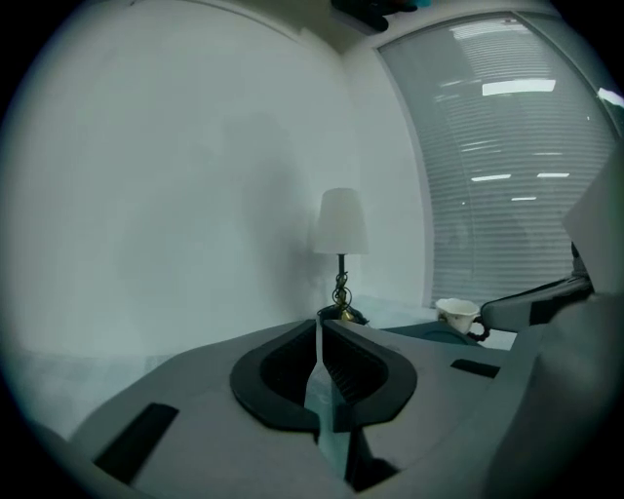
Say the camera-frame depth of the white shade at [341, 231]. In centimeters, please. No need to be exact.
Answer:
35
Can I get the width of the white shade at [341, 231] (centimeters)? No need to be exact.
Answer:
12
